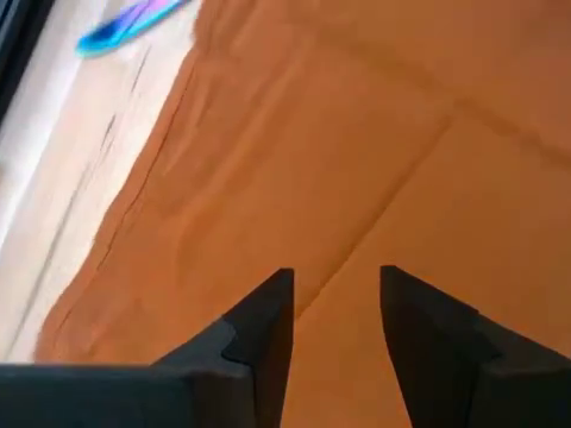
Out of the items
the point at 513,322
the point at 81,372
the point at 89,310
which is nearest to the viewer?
the point at 81,372

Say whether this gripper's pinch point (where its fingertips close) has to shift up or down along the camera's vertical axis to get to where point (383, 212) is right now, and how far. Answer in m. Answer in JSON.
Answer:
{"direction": "up", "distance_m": 0.021}

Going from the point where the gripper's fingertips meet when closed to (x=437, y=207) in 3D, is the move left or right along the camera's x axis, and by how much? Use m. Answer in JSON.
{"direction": "right", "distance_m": 0.053}

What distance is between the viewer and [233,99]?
0.729 ft

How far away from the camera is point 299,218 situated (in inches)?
7.68

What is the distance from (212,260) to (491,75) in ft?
0.542

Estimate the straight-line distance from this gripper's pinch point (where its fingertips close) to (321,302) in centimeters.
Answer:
7.9

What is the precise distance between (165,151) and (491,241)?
184 mm

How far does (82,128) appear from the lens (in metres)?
0.265

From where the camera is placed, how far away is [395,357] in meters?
0.091

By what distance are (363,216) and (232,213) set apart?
7.1 cm

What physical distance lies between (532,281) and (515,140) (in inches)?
2.36

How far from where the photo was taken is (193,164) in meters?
0.226

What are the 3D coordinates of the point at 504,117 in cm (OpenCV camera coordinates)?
(9.7, -4.3, 16.5)

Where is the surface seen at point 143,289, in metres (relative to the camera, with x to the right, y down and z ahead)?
(-0.082, 0.044, 0.227)

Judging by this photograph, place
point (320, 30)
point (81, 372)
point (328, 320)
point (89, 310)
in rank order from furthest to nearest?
1. point (89, 310)
2. point (320, 30)
3. point (328, 320)
4. point (81, 372)

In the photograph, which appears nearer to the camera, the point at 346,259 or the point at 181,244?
the point at 346,259

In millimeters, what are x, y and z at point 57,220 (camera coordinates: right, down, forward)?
(-151, 4, 261)

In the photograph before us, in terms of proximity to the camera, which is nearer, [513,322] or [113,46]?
[513,322]

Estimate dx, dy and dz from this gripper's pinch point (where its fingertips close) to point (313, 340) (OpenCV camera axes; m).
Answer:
(-0.002, 0.041, 0.075)

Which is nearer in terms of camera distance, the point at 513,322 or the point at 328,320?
the point at 513,322

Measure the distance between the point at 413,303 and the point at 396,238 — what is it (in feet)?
0.327

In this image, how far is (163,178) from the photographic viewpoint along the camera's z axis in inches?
9.16

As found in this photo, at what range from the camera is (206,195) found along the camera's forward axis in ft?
0.719

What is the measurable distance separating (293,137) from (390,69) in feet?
0.194

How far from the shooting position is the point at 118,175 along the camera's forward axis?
0.247 m

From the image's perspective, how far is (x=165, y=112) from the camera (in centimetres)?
24.0
